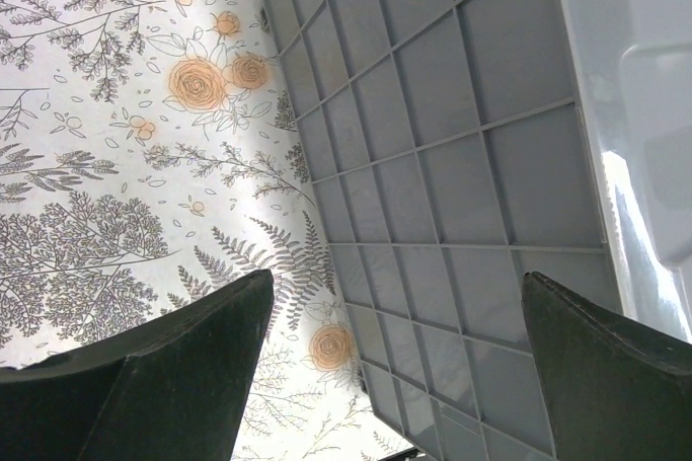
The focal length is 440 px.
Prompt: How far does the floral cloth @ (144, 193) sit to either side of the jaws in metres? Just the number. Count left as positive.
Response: 0.185

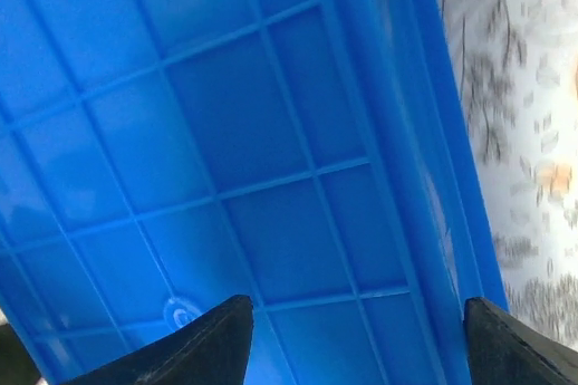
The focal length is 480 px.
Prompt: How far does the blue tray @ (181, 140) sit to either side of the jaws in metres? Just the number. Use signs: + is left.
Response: 0.052

